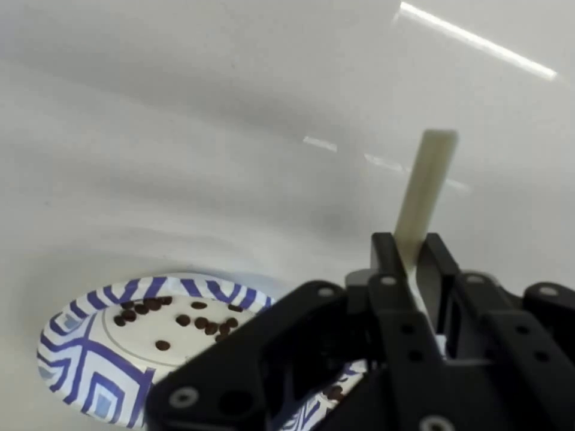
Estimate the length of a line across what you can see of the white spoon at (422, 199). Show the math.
True size: about 1.1 cm
Endpoints: (405, 194), (435, 203)
Apparent size = sqrt((435 - 405)^2 + (203 - 194)^2) = 31 px
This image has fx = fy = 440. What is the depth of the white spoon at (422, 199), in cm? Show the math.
Depth = focal length * true size / apparent size = 440 * 1.1 / 31 = 15.6 cm
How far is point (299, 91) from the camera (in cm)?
19.6
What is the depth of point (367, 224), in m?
0.251
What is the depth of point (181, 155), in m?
0.209
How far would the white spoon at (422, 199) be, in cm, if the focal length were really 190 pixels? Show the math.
Depth = focal length * true size / apparent size = 190 * 1.1 / 31 = 6.7 cm
